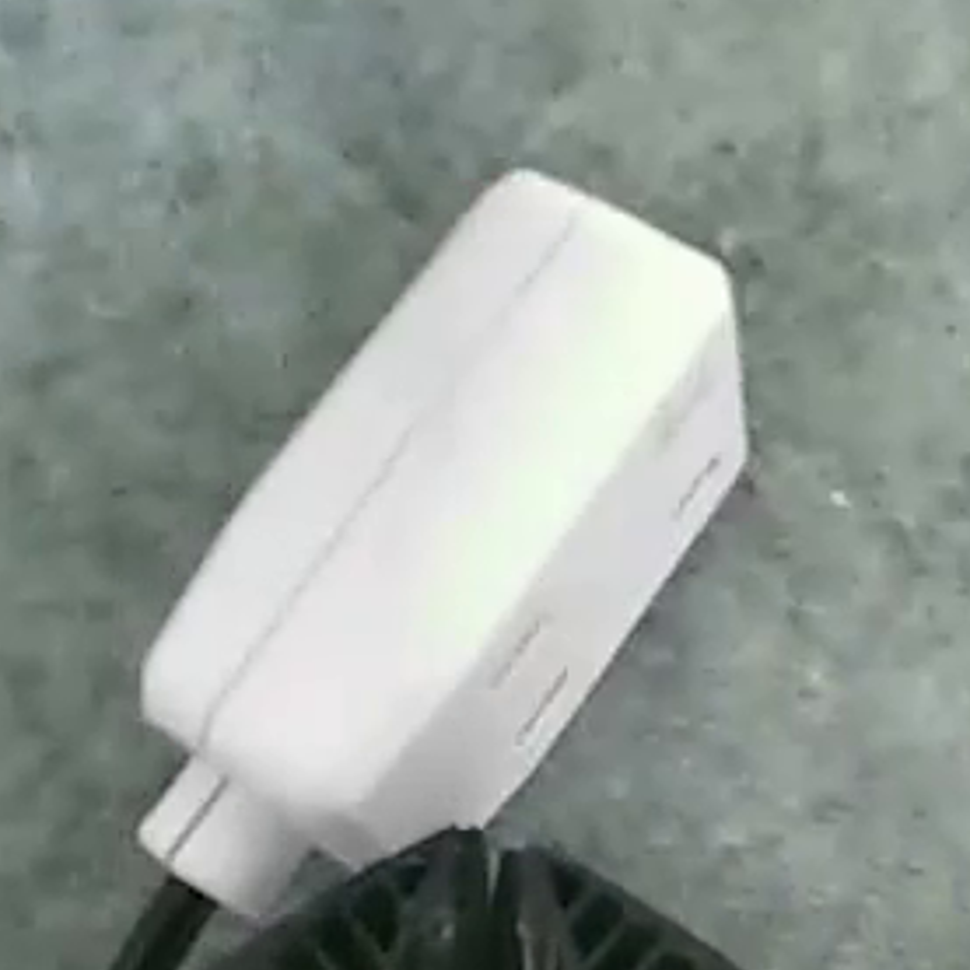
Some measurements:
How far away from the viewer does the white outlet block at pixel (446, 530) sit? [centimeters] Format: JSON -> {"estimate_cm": 12.1}
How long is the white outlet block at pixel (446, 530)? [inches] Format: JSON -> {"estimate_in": 2.5}
